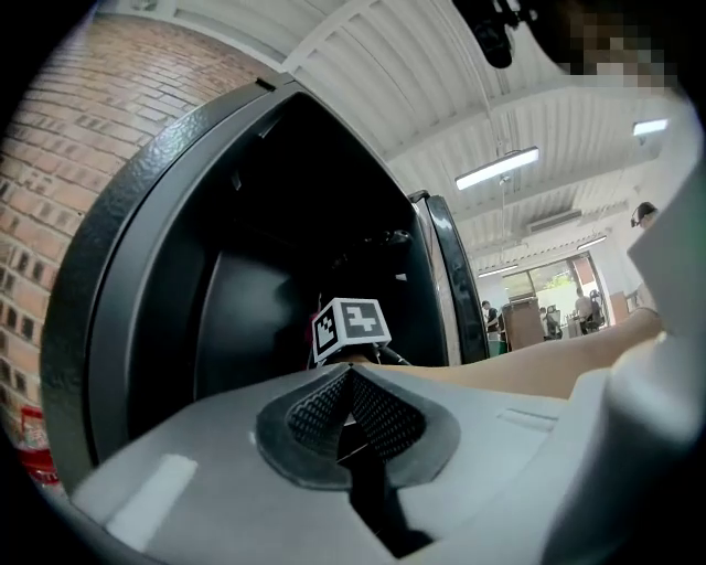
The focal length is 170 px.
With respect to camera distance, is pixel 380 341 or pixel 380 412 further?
pixel 380 341

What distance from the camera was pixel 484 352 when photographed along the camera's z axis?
0.691 ft

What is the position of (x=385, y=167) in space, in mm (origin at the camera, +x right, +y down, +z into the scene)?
(59, -213, 271)

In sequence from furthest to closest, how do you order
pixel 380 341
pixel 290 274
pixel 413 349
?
1. pixel 290 274
2. pixel 413 349
3. pixel 380 341

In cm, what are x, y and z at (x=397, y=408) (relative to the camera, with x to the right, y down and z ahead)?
(2.1, 6.0, 6.5)

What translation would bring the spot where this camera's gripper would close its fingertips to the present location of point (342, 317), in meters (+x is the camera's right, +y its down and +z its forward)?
(-0.022, -0.010, 0.088)

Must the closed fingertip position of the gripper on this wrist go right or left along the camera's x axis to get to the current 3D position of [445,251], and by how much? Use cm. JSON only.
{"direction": "right", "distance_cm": 16.9}

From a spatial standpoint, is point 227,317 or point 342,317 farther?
point 227,317

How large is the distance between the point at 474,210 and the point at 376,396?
3.578m

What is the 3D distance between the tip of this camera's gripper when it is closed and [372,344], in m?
0.092

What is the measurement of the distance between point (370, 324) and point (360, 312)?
0.066 feet

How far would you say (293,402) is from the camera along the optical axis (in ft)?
0.202

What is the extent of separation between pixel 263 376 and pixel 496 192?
369.8cm

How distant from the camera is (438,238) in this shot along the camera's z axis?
1.022 feet

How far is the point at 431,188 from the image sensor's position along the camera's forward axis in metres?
2.277

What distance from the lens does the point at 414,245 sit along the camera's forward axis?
1.082ft

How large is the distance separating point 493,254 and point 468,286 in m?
5.168

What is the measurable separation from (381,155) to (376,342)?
2.359 m

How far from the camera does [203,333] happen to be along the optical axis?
9.53 inches

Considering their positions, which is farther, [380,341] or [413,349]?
[413,349]

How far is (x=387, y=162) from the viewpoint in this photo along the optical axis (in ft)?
5.831

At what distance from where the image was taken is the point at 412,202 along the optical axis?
0.343 metres

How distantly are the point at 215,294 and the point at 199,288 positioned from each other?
0.036 m

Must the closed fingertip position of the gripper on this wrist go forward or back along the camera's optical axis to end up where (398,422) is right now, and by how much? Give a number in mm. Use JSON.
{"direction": "back", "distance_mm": 46}

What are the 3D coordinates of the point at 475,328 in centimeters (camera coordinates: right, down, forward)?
(19.9, 7.6, 23.0)

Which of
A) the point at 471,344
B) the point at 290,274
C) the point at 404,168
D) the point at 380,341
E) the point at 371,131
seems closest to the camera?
the point at 380,341

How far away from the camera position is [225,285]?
300mm
